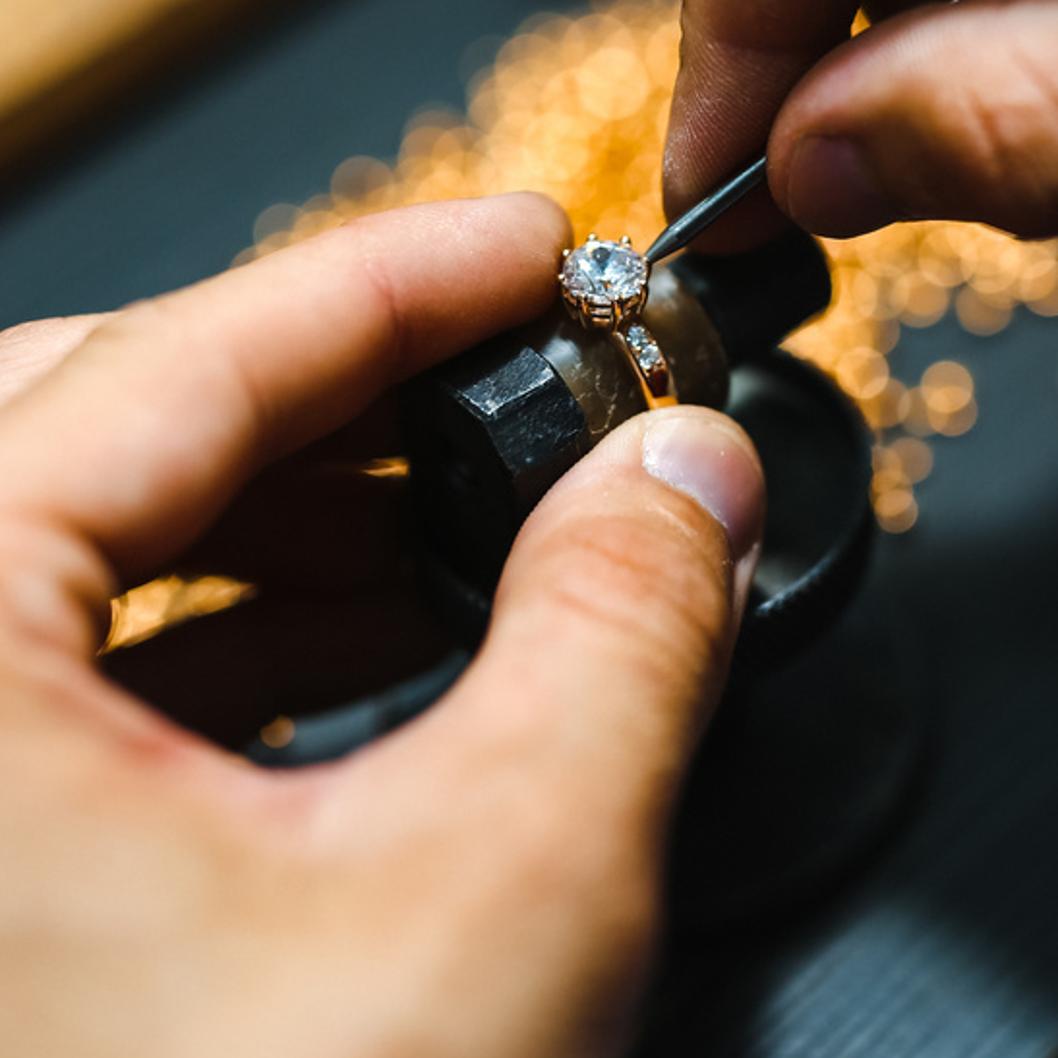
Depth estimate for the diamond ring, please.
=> About 201 mm.
